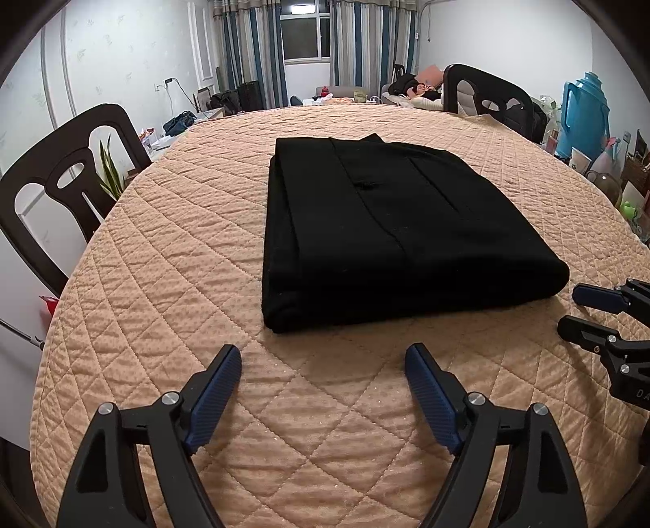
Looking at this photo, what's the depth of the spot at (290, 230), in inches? 5.6 in.
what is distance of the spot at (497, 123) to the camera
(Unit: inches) 19.5 in.
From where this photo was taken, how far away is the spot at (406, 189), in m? 0.166 m.
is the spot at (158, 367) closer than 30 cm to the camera Yes.
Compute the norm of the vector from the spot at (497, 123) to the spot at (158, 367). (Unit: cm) 89.4 cm.
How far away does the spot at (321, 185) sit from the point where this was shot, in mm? 171 mm.
